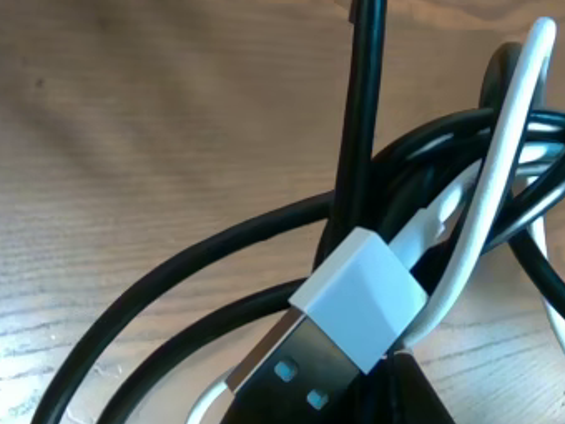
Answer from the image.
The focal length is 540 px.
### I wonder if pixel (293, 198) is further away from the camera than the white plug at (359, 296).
yes

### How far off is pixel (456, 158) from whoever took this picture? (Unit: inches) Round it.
4 inches

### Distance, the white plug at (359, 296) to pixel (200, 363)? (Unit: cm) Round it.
24 centimeters

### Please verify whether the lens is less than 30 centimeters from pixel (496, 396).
no

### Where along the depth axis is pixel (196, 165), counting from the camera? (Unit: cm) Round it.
29 centimeters

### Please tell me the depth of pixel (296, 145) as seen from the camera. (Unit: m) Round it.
0.32 meters

